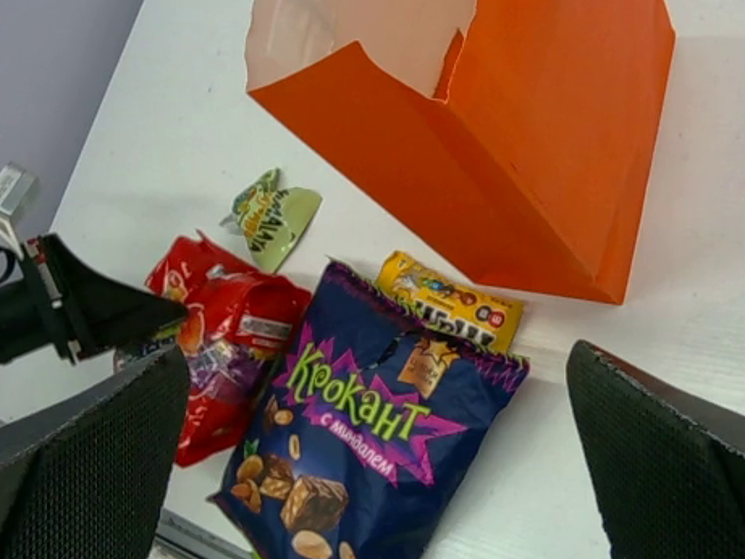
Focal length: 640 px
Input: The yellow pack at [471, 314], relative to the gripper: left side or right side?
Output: right
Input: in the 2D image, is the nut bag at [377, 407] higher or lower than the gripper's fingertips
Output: Lower
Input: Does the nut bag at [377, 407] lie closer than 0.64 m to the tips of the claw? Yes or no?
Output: Yes
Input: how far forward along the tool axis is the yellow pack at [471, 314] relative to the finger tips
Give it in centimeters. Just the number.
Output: 17.8
